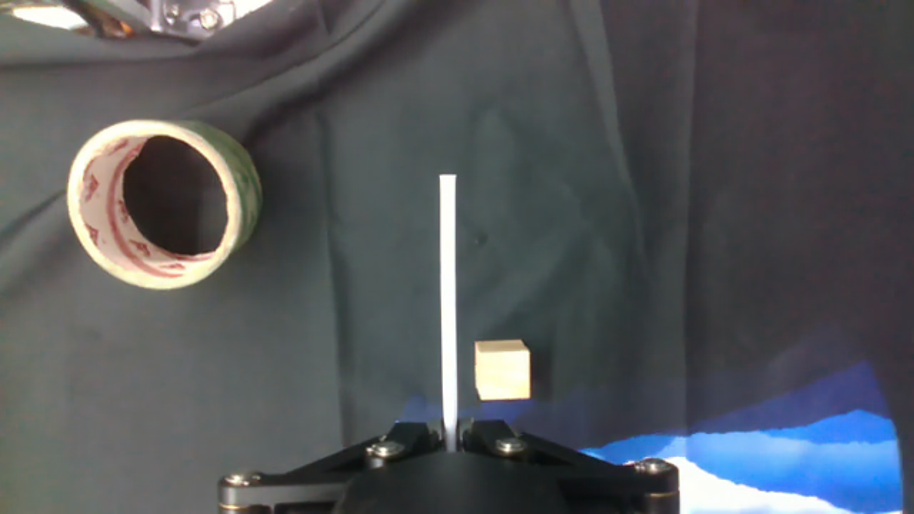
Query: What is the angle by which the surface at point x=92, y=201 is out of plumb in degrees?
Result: Around 4°.
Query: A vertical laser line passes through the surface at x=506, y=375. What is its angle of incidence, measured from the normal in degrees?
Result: Around 4°.
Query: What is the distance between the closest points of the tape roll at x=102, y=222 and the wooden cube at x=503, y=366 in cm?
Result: Around 14.5cm.
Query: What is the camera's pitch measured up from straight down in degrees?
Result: Around 7°.
